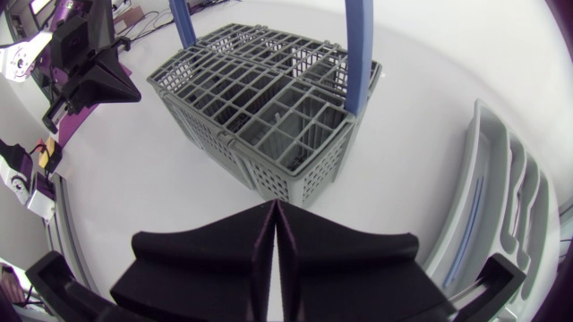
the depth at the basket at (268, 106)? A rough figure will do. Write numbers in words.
fourteen centimetres
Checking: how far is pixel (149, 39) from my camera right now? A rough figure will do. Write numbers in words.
sixty-two centimetres
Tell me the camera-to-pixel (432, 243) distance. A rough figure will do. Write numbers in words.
seventeen centimetres
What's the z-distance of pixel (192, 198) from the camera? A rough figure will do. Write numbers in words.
twenty-four centimetres
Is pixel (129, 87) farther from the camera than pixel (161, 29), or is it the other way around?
pixel (161, 29)
